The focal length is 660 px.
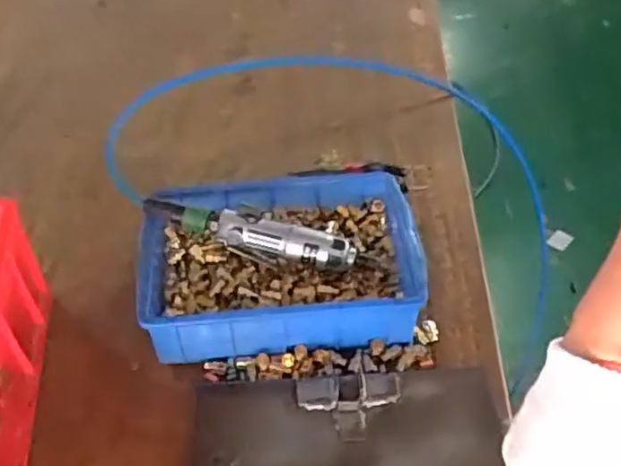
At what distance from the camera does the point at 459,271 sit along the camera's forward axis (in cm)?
78.6

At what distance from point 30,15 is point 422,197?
95.5cm

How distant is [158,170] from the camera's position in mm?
946

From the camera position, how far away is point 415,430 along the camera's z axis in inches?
24.44

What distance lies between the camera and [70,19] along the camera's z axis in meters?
1.360

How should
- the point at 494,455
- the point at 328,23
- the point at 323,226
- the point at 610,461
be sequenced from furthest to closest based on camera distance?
1. the point at 328,23
2. the point at 323,226
3. the point at 494,455
4. the point at 610,461

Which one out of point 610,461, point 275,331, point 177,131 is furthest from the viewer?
point 177,131

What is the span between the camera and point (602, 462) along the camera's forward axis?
1.346 feet

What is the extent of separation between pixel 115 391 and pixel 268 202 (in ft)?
0.905

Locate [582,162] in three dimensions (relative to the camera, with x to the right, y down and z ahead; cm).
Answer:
(74.6, -19.0, 186.3)

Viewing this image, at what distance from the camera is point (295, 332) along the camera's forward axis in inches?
26.40

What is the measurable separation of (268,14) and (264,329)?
0.792 m

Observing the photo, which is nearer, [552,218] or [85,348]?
[85,348]

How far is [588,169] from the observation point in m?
1.865

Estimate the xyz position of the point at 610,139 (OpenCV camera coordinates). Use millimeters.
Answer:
(823, -255, 1873)

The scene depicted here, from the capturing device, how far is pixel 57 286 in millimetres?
821

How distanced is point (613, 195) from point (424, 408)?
4.711ft

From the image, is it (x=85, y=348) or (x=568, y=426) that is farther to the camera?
(x=85, y=348)

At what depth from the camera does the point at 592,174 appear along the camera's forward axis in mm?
1866

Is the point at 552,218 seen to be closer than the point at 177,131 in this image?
No

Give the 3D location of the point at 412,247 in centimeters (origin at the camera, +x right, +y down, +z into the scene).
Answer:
(10.7, 1.5, 70.0)

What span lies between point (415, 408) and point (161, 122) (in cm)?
57.1

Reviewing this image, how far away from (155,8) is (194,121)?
1.603 feet
